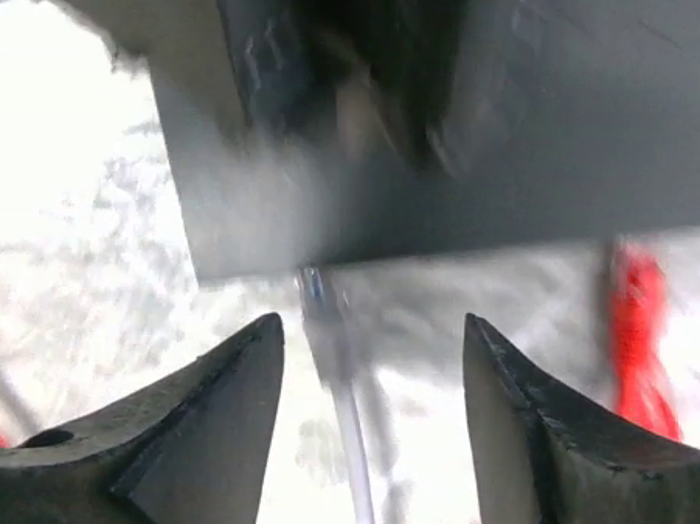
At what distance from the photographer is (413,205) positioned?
0.480ft

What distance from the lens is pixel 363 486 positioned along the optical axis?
7.98 inches

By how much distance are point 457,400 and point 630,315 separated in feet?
0.191

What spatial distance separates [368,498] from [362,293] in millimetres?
73

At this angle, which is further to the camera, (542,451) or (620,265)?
(620,265)

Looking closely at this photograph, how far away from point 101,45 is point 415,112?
12.4 centimetres

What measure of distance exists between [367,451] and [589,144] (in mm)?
119

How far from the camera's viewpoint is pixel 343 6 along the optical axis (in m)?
0.074

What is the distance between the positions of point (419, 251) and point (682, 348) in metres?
0.090

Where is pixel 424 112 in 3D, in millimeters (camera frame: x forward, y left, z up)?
(78, -10, 19)

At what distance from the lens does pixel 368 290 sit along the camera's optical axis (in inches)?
7.15

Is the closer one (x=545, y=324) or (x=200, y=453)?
(x=200, y=453)

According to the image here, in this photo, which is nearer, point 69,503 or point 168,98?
point 69,503

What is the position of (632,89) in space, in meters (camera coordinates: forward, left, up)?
(0.132, -0.063, 0.039)

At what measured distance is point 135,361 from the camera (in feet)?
0.653

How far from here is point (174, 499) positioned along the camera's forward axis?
0.264 ft

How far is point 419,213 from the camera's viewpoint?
0.147 meters

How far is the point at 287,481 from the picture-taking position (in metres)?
0.206

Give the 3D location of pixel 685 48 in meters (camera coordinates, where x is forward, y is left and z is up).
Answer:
(0.128, -0.074, 0.047)

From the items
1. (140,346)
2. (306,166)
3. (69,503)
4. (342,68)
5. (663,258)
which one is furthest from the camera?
(140,346)

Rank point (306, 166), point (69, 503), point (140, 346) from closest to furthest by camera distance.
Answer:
1. point (69, 503)
2. point (306, 166)
3. point (140, 346)

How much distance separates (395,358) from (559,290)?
53mm

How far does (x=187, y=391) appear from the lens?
0.100 m
